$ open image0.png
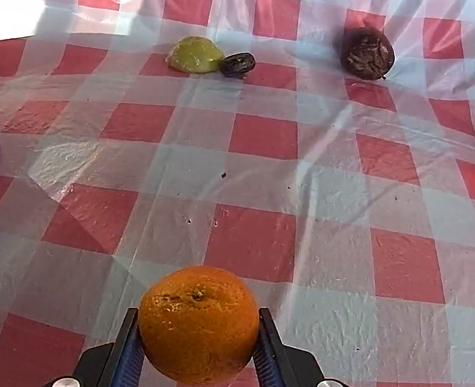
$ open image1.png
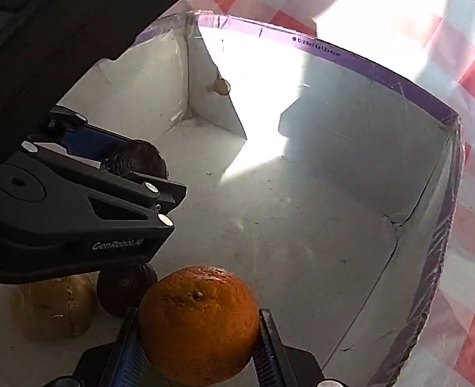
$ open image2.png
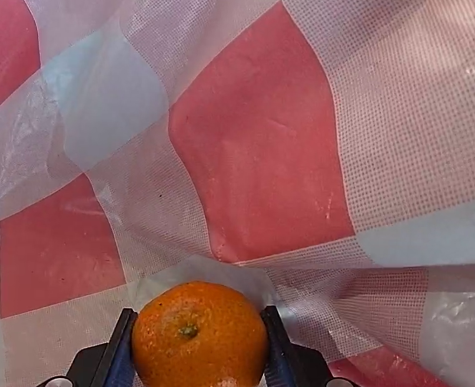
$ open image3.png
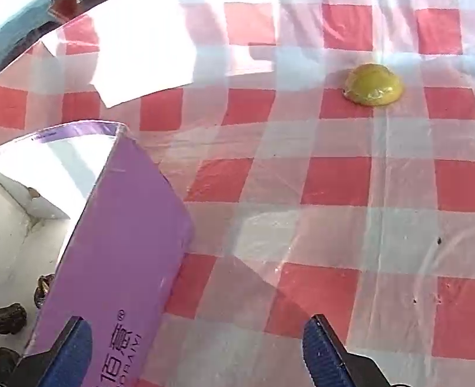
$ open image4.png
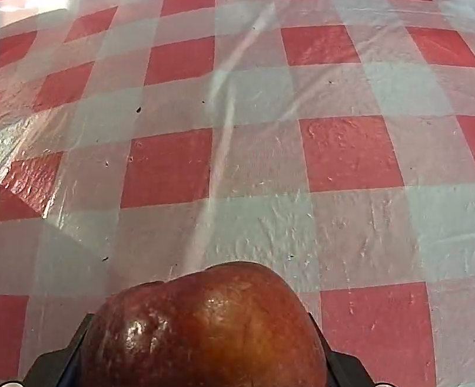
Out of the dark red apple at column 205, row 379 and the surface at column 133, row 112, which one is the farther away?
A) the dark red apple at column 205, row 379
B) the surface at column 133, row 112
B
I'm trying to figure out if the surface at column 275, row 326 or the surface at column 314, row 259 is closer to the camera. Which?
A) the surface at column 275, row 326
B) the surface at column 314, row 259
A
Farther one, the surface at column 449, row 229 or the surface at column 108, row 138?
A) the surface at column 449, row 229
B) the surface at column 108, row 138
B
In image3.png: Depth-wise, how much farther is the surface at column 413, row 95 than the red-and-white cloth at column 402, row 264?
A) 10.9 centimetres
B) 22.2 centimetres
A
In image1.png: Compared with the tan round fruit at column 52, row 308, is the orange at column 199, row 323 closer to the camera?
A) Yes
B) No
A
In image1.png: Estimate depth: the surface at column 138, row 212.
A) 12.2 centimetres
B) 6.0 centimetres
A
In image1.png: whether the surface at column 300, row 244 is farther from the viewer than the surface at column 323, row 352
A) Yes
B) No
A
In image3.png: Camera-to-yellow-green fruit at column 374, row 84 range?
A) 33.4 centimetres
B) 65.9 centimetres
A
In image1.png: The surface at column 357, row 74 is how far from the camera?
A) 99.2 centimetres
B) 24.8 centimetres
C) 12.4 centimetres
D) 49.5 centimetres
B
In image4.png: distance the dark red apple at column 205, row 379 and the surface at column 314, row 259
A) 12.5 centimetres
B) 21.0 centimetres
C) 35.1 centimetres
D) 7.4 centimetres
A
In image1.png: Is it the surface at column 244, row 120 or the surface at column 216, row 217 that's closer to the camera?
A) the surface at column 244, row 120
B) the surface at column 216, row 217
B
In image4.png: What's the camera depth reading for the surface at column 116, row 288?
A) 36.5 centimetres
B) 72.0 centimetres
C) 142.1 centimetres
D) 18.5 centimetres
D
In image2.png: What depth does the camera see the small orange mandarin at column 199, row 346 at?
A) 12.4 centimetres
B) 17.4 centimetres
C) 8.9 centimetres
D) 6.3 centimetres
C
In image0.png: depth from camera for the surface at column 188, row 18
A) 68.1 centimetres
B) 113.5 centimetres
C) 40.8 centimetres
C
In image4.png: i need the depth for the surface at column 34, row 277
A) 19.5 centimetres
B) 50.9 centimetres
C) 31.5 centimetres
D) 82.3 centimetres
A
